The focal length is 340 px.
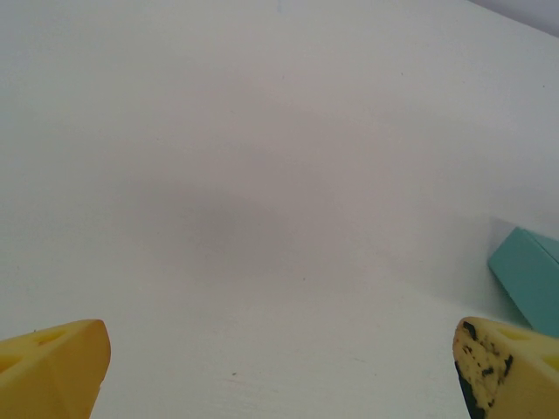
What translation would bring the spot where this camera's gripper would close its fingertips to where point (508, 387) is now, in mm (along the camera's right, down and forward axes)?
(49, 4, -19)

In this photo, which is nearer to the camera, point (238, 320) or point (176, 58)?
point (238, 320)

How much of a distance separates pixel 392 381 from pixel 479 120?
28.0cm

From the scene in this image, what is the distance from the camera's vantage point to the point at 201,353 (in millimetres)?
217

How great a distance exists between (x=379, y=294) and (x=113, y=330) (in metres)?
0.186

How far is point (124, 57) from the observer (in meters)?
0.287

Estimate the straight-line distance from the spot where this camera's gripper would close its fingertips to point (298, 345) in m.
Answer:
0.151

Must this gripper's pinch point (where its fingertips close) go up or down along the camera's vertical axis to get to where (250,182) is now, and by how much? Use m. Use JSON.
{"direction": "up", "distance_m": 0.056}

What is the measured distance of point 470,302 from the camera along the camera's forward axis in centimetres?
27.5

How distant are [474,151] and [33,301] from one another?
389mm

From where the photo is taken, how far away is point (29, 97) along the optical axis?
0.835ft

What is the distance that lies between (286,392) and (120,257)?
0.459ft

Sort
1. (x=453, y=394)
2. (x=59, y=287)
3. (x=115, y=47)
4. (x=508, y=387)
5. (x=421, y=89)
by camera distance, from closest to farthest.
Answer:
(x=508, y=387)
(x=59, y=287)
(x=453, y=394)
(x=115, y=47)
(x=421, y=89)

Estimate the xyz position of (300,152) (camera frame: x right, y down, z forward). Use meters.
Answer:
(0.021, -0.049, 0.292)

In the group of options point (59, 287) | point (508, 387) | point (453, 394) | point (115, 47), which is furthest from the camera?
point (115, 47)

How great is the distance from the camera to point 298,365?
0.227 metres

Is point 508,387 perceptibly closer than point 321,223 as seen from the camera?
Yes

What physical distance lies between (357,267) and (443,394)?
10.6 centimetres

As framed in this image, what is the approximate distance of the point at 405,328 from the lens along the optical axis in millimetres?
254

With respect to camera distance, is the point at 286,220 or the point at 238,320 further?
the point at 286,220

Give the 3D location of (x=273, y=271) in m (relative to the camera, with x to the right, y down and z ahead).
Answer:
(-0.002, 0.044, 0.248)

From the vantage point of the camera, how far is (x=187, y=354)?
0.704 ft

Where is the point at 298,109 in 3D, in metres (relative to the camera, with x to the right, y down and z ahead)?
(0.020, -0.090, 0.309)

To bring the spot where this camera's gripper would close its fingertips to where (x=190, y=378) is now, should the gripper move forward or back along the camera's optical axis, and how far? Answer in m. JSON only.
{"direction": "forward", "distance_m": 0.117}

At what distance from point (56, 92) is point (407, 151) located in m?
0.300

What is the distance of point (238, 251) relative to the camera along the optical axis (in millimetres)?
247

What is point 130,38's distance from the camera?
0.971ft
